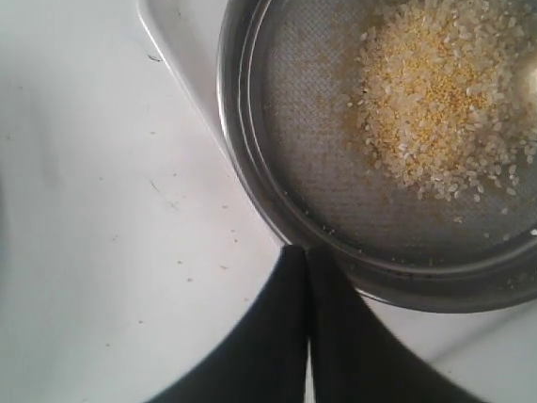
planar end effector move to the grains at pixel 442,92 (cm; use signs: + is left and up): -7.1, 1.9
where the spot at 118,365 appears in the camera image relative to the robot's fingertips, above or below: below
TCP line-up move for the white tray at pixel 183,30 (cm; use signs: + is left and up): 6.6, 4.6
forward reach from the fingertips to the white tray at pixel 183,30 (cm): 16.6
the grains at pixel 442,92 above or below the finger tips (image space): above
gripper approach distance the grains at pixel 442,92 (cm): 13.2
